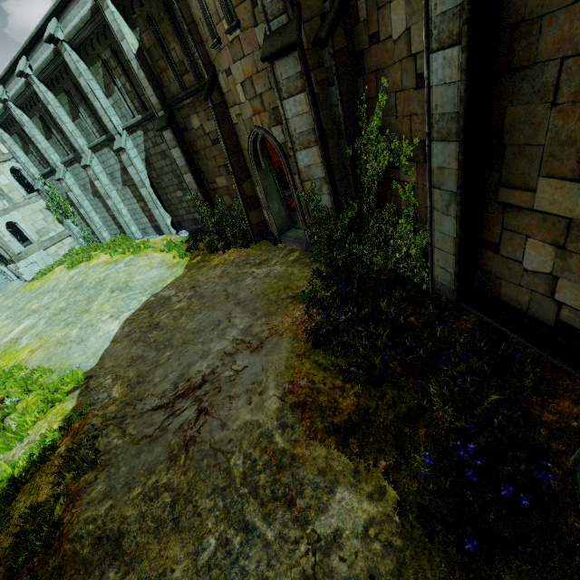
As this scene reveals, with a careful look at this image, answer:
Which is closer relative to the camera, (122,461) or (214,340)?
(122,461)

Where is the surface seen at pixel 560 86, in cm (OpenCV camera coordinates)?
(307, -231, 329)

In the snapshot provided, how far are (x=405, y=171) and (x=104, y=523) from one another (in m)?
8.06

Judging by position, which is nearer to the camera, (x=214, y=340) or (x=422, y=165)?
(x=422, y=165)

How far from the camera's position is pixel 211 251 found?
12695mm

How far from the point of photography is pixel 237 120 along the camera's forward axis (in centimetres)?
943

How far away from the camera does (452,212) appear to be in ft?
15.9

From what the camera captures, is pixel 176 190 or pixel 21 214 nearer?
pixel 176 190

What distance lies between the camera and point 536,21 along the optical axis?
3270 millimetres

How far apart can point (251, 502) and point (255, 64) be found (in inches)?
376

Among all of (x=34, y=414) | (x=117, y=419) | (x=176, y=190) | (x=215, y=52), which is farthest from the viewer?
(x=176, y=190)

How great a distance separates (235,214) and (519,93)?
1166cm

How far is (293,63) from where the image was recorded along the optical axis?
21.6ft

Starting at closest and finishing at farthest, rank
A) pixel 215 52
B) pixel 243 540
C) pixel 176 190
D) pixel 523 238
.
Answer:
pixel 243 540, pixel 523 238, pixel 215 52, pixel 176 190

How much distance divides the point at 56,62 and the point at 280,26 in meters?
13.6

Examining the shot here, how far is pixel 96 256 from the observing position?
18.3 m

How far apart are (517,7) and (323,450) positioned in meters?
6.24

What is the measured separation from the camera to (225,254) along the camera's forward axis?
40.3 ft

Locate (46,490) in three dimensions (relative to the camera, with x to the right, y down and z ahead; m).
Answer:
(-4.35, 3.59, 5.18)

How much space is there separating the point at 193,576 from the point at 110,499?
197cm

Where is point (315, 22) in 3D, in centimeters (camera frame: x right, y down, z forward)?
(57, -593, 642)

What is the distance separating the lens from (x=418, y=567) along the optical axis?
3154mm

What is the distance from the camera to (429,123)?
14.9 ft
